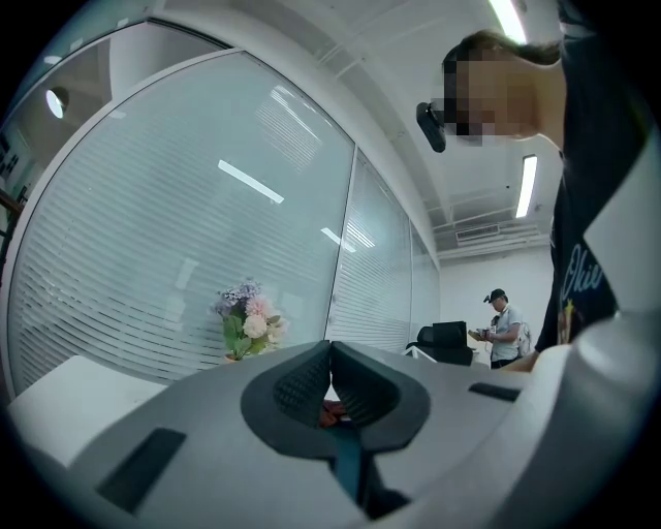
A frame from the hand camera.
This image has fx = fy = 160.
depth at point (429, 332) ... 1113mm
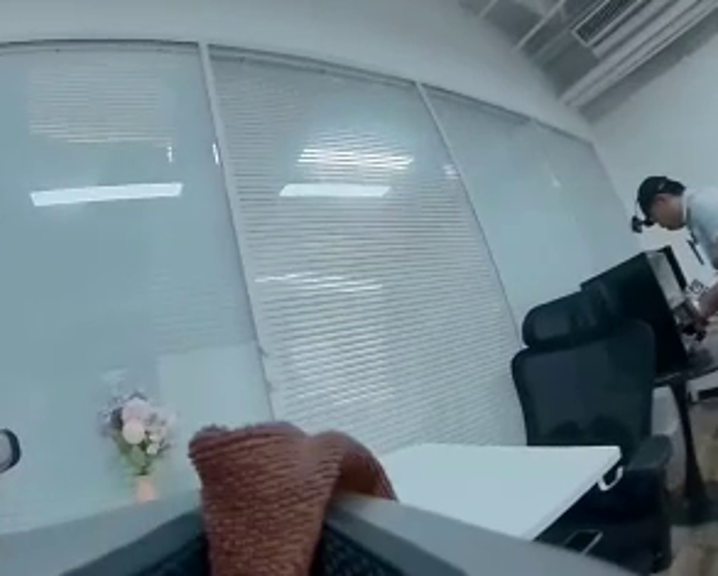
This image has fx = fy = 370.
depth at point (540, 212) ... 2032mm
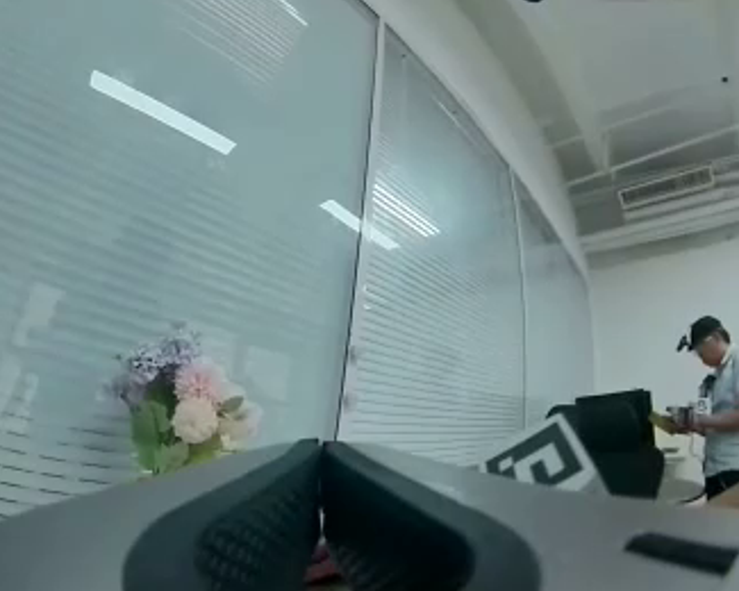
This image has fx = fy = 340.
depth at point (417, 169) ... 1041mm
